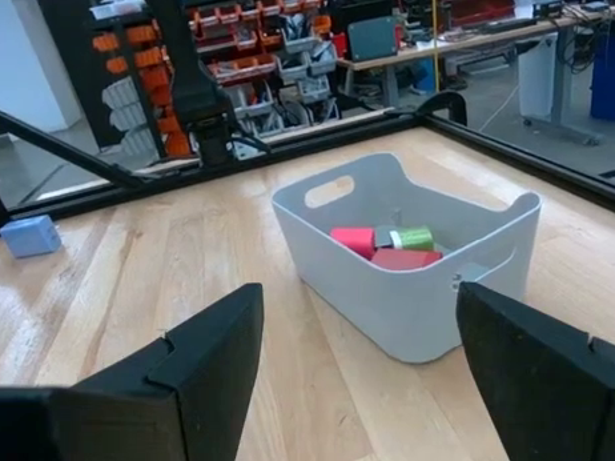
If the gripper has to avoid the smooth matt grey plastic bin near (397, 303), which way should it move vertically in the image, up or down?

Up.

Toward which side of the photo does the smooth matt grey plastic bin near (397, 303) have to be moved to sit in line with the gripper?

Left.

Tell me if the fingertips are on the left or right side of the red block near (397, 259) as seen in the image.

Left.

